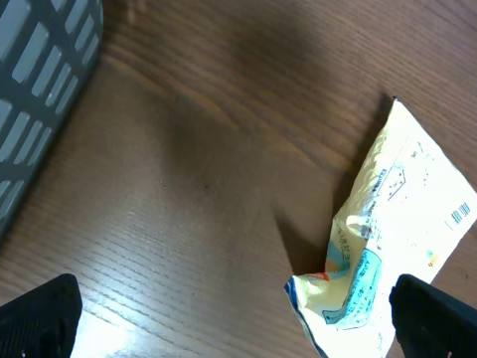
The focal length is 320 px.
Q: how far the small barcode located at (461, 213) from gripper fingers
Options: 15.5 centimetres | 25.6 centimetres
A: 25.6 centimetres
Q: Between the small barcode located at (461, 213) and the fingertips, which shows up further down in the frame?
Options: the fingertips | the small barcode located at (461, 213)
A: the fingertips
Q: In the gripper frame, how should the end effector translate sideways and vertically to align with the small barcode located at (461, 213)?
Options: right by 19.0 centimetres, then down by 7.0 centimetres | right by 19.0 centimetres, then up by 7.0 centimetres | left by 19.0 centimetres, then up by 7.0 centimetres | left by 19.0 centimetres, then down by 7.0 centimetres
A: right by 19.0 centimetres, then down by 7.0 centimetres
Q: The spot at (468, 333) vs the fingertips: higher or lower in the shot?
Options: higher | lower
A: lower
